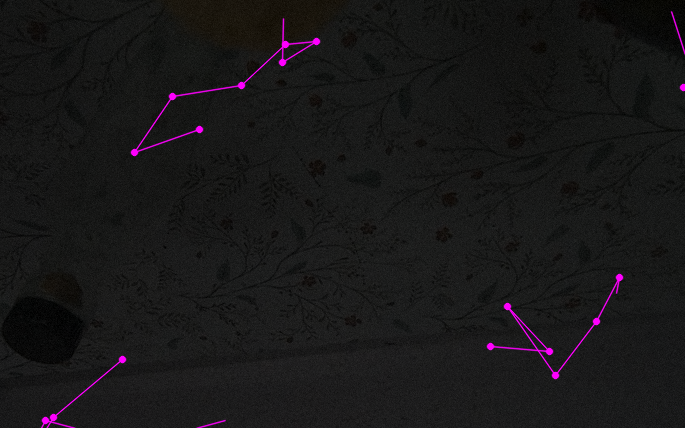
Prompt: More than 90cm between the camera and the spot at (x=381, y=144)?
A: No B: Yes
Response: A: No

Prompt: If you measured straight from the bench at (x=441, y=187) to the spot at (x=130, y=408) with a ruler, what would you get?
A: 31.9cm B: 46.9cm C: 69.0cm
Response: B: 46.9cm

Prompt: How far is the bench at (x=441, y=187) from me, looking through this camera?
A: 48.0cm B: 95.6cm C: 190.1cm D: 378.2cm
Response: A: 48.0cm

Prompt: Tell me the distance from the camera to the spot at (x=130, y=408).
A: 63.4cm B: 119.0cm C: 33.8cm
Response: A: 63.4cm

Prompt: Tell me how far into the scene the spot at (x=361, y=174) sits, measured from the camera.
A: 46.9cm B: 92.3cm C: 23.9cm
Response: A: 46.9cm

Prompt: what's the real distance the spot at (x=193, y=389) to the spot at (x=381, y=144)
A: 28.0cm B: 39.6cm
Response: B: 39.6cm

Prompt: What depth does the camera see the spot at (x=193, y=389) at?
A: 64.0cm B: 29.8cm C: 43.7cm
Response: A: 64.0cm

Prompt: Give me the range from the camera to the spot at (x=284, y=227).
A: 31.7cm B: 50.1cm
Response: B: 50.1cm

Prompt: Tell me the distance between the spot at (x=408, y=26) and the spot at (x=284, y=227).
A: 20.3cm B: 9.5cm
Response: A: 20.3cm

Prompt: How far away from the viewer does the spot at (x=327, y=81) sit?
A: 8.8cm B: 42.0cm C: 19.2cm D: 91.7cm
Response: B: 42.0cm

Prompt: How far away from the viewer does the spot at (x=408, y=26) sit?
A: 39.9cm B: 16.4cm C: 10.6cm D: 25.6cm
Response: A: 39.9cm

